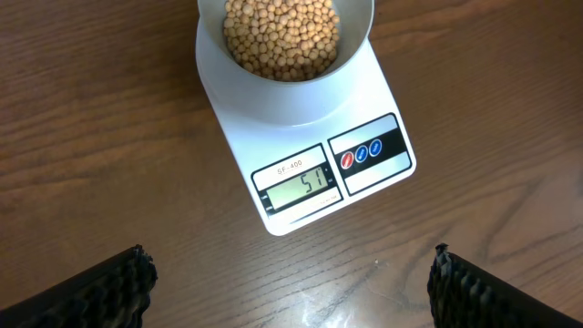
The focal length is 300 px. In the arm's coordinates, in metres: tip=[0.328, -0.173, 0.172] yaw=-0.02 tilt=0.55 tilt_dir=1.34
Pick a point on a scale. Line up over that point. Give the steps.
Scale: at (387, 100)
Going straight down, the gripper lands at: (267, 219)
Offset right in the picture ≈ 0.106 m
Offset up in the picture ≈ 0.107 m
Picture right, in the arm's axes = (cos(yaw), sin(yaw)) = (cos(-0.02), sin(-0.02)) = (1.000, -0.020)
Picture up, in the arm's axes = (-sin(yaw), cos(yaw)) = (0.020, 1.000)
Move = offset right × picture right + offset up × picture up = 0.106 × (1.000, -0.020) + 0.107 × (0.020, 1.000) = (0.108, 0.105) m
Goal = tip + move = (0.328, -0.173) + (0.108, 0.105) = (0.436, -0.068) m
Length of the move = √(0.108² + 0.105²) = 0.151 m
Lined up before moving (within 0.02 m)? 0.151 ≥ 0.02, so no
